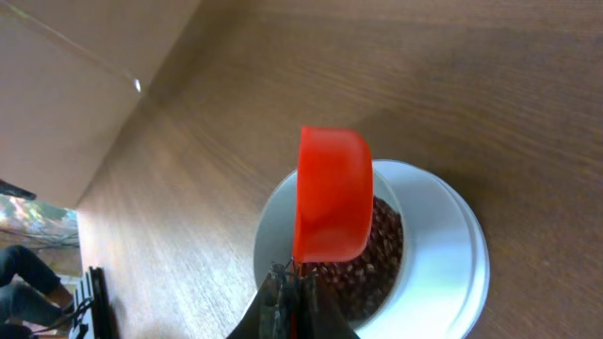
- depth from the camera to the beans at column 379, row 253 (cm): 21.3
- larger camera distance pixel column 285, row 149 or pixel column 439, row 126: pixel column 285, row 149
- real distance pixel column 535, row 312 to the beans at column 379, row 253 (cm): 9.9
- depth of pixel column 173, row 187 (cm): 53.5
